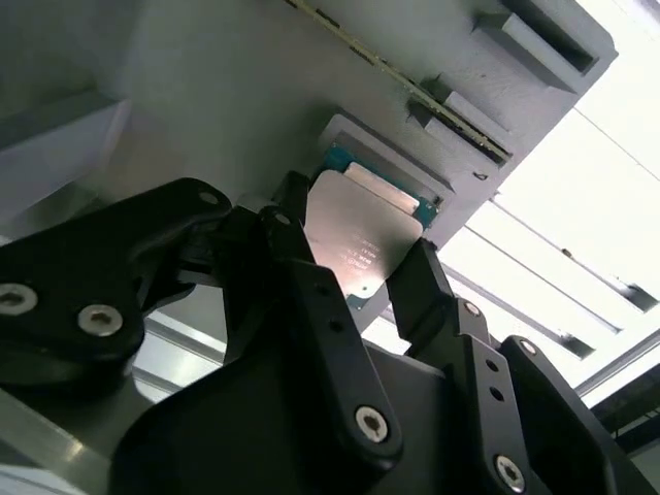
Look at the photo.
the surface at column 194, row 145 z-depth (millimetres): 164
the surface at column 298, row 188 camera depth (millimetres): 133
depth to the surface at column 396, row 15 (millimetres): 139
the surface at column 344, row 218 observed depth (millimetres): 140
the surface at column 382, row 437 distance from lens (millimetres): 61
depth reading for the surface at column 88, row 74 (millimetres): 151
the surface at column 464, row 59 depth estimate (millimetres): 145
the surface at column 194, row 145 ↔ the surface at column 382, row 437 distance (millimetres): 139
